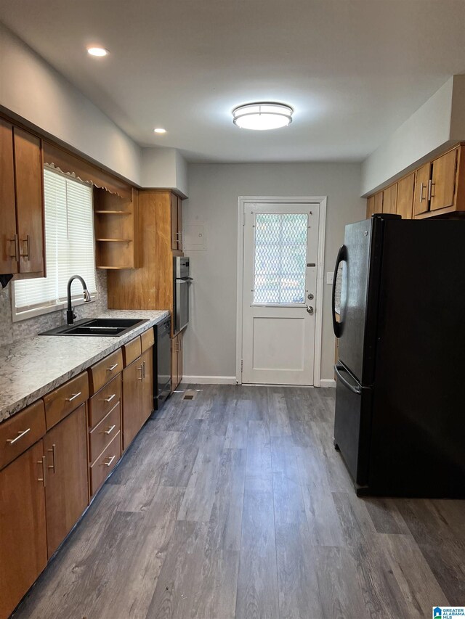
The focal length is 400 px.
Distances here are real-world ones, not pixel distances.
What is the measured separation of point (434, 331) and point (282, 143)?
2158 mm

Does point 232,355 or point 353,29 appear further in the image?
point 232,355

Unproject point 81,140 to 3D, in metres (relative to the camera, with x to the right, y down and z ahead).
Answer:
(-0.94, -1.06, 2.53)

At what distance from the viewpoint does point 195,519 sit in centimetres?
223

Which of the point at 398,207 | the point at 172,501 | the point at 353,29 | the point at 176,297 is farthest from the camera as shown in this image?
the point at 176,297

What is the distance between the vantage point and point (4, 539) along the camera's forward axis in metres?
1.43

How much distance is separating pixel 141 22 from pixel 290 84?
962mm

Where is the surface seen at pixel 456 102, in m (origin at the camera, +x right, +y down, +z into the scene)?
(1.25, -1.16, 2.27)

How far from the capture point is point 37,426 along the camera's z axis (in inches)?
64.0

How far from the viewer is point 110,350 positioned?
242 centimetres

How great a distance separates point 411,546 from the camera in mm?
2039

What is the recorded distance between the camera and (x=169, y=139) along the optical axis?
353 cm

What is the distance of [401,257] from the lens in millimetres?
2283

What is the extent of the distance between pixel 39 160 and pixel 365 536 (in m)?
2.64

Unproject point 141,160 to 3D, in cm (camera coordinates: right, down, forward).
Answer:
(-85, -139, 378)

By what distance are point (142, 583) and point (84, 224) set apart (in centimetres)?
274

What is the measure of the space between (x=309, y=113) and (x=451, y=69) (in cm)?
94

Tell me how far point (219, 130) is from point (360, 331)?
199 centimetres

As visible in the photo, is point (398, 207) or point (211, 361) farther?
point (211, 361)

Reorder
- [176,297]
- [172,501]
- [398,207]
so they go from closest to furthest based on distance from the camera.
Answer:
1. [172,501]
2. [398,207]
3. [176,297]

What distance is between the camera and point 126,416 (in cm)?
279

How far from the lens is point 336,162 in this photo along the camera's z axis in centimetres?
431
